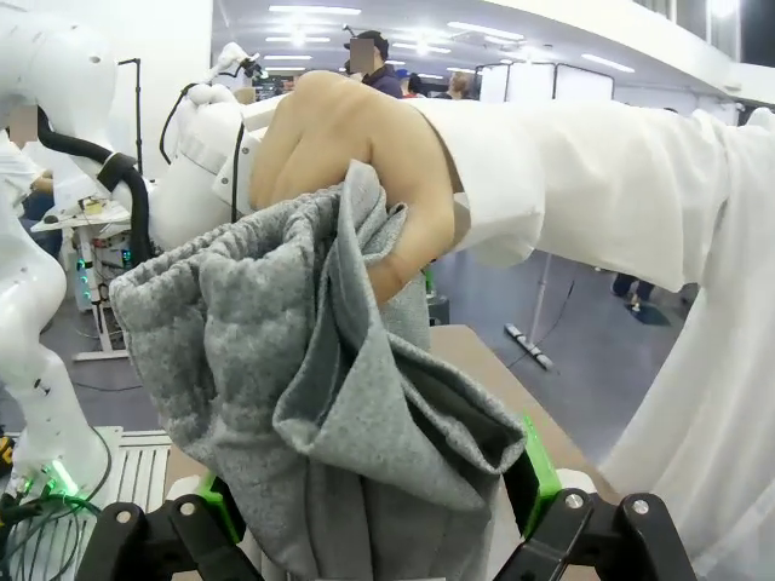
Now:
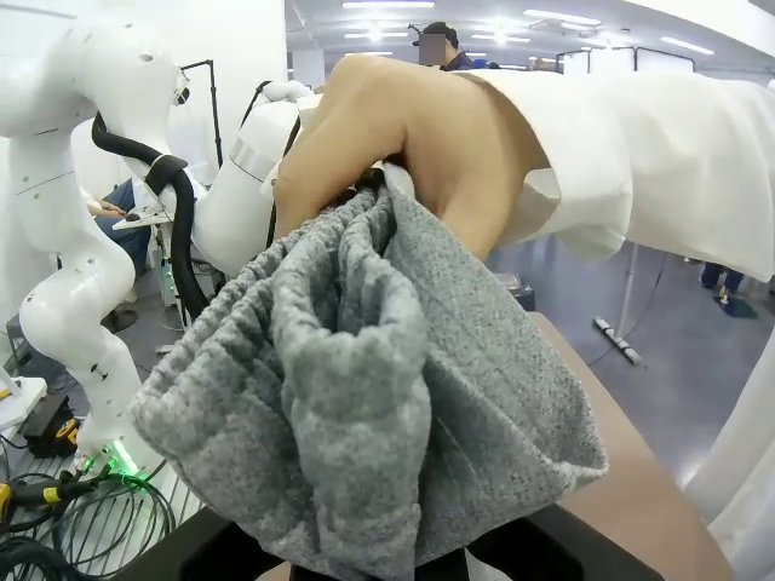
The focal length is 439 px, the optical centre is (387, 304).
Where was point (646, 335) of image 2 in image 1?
[558, 342]
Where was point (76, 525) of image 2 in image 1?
[23, 551]
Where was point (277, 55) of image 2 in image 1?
[201, 56]
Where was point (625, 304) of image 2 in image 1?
[538, 312]
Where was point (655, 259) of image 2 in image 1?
[566, 268]
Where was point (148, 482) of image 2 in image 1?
[89, 501]
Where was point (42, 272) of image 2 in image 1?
out of view
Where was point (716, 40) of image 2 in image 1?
[637, 59]
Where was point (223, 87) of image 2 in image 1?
[146, 88]
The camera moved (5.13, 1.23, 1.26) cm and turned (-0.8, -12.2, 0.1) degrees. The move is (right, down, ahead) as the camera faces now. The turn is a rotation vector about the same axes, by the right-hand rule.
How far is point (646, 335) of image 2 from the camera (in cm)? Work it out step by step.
In image 1: (558, 342)
Lens distortion: too large to triangulate
Depth ≈ 228.3 cm
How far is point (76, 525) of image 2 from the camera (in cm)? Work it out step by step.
In image 1: (23, 551)
Lens distortion: too large to triangulate
Depth ≈ 53.9 cm
